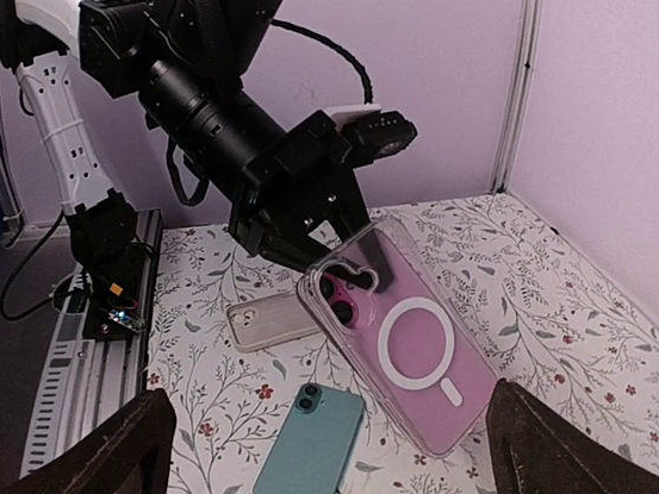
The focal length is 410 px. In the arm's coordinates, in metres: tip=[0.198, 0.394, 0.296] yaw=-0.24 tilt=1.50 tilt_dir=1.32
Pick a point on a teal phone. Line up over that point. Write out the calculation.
Teal phone: pixel (306, 461)
Spot straight below the gripper: below the image
Offset right in the image ~ -0.009 m
Offset up in the image ~ 0.116 m
Image right, in the arm's axes = (cos(yaw), sin(yaw)) = (cos(-0.24), sin(-0.24)) = (0.971, -0.238)
Image up, in the arm's axes = (-sin(yaw), cos(yaw)) = (0.238, 0.971)
Move = offset right * image right + offset up * image up = -0.009 * (0.971, -0.238) + 0.116 * (0.238, 0.971) = (0.019, 0.115) m
Goal = tip + move = (0.198, 0.394) + (0.019, 0.115) = (0.217, 0.509) m
Length of the move = sqrt(0.019**2 + 0.115**2) = 0.117 m
Lined up before moving (within 0.02 m)? 0.117 >= 0.02, so no
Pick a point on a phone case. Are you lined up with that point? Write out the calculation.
Phone case: pixel (371, 294)
Spot straight below the gripper: below the image
Offset right in the image ~ 0.028 m
Offset up in the image ~ 0.116 m
Image right, in the arm's axes = (cos(yaw), sin(yaw)) = (cos(-0.24), sin(-0.24)) = (0.971, -0.238)
Image up, in the arm's axes = (-sin(yaw), cos(yaw)) = (0.238, 0.971)
Move = offset right * image right + offset up * image up = 0.028 * (0.971, -0.238) + 0.116 * (0.238, 0.971) = (0.055, 0.106) m
Goal = tip + move = (0.198, 0.394) + (0.055, 0.106) = (0.253, 0.500) m
Length of the move = sqrt(0.055**2 + 0.106**2) = 0.119 m
Lined up (within 0.02 m)? 0.119 >= 0.02, so no
